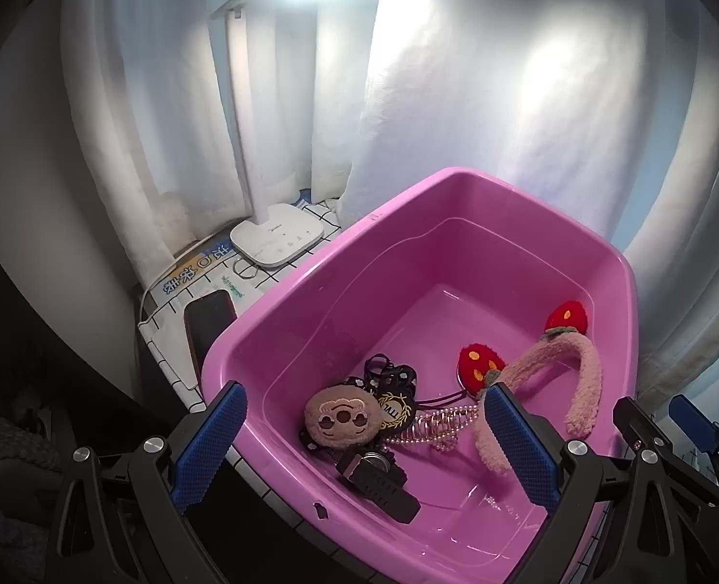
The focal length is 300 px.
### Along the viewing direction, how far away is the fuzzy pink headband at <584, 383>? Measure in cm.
It's roughly 17.1 cm from the lens.

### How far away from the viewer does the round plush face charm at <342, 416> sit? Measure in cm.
I'd say 26.5 cm.

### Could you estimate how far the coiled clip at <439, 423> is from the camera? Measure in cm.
Approximately 26.5 cm.

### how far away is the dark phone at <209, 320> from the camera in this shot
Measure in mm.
386 mm.

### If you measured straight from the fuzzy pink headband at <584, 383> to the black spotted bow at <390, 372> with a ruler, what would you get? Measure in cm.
It's about 20.5 cm.

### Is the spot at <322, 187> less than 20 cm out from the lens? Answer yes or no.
No.

